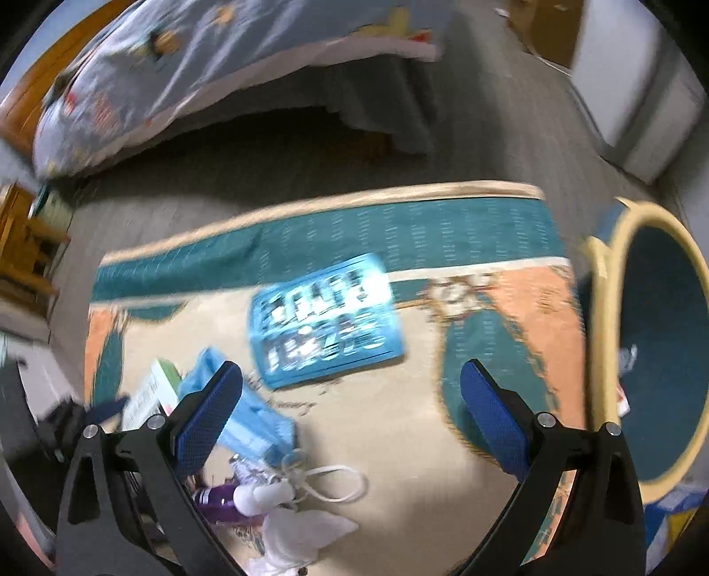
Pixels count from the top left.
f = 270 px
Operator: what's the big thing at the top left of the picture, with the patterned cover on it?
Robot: a bed
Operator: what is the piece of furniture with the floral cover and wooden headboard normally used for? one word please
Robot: sleeping
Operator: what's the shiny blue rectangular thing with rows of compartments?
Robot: it looks like a blister pack.
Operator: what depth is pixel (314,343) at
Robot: 163mm
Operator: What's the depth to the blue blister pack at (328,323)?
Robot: 165mm
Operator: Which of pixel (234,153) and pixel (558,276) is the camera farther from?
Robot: pixel (234,153)
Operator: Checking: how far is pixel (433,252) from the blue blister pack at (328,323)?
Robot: 82mm
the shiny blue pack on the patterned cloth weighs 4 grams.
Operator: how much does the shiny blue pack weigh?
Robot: 4 grams
